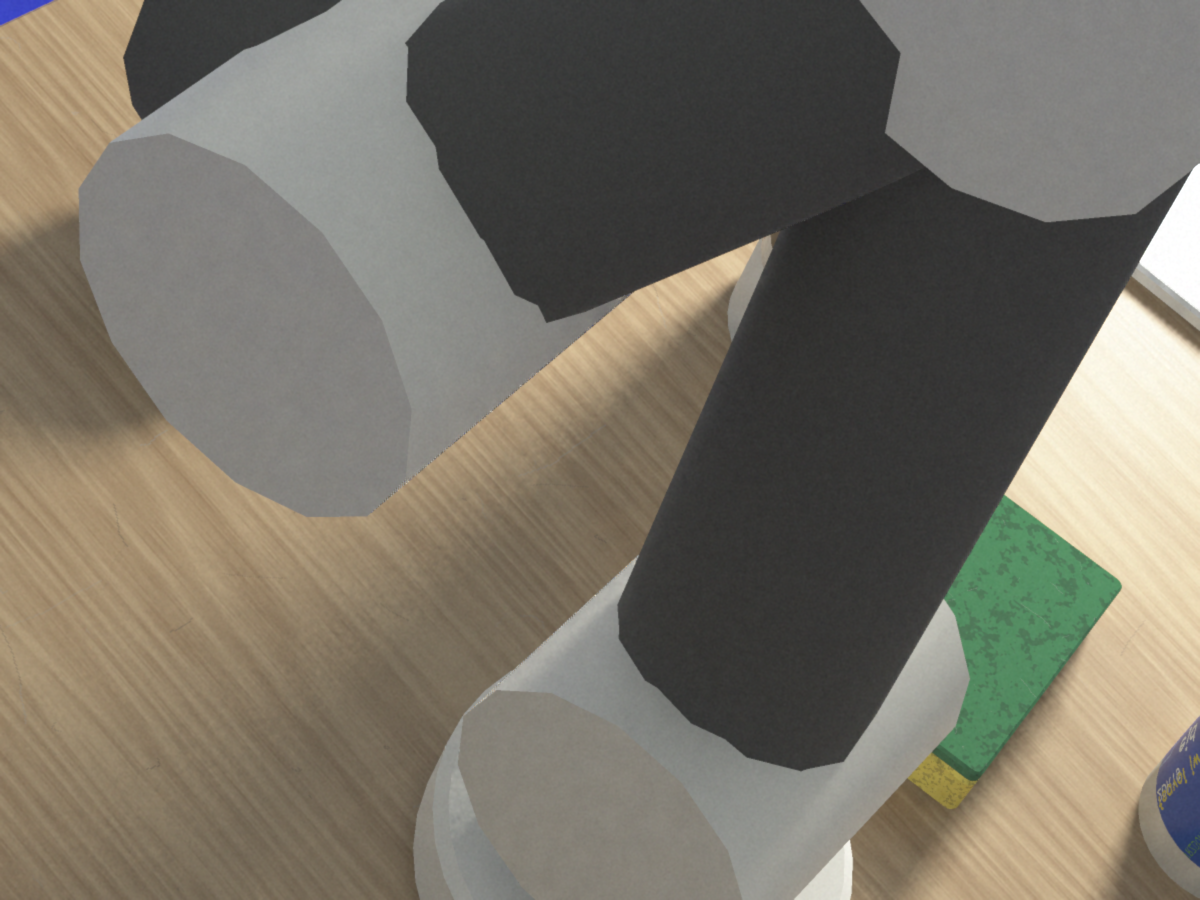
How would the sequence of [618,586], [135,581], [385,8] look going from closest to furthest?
[385,8] → [618,586] → [135,581]

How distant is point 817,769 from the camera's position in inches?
35.50

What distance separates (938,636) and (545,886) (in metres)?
0.137

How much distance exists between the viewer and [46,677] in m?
1.014

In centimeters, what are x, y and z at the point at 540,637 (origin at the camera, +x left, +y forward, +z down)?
(2.0, 107.3, 6.3)

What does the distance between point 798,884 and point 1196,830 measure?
0.676ft

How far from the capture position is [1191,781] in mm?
1063

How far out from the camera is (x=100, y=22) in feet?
3.834

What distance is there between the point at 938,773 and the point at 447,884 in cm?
18.5

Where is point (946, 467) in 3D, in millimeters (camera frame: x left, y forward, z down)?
(-84, 779, 4)

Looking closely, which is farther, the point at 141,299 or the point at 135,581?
the point at 135,581

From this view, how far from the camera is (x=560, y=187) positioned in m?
0.710

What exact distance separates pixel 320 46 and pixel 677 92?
95mm

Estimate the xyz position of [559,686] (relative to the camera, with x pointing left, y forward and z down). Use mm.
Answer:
(11, 890, 66)

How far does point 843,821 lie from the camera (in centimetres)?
92.0

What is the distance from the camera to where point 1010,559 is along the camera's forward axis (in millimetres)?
1110

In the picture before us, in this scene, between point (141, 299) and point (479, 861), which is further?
point (479, 861)

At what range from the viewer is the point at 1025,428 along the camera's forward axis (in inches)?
30.69

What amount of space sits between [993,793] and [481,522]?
19.6cm

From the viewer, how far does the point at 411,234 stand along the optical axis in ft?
2.335

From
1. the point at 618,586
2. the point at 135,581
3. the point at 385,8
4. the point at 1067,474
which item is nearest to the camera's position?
the point at 385,8

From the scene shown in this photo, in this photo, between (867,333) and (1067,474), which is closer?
(867,333)

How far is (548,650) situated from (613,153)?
0.245 meters
